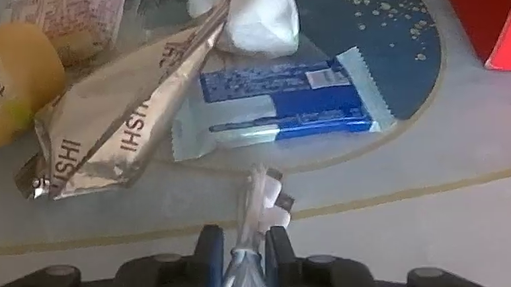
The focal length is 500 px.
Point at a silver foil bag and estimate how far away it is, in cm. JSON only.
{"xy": [100, 133], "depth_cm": 15.0}
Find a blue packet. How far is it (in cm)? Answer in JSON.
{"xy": [240, 107], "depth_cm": 21.8}
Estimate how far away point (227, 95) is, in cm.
22.2
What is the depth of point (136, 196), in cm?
19.9
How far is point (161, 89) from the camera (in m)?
0.158
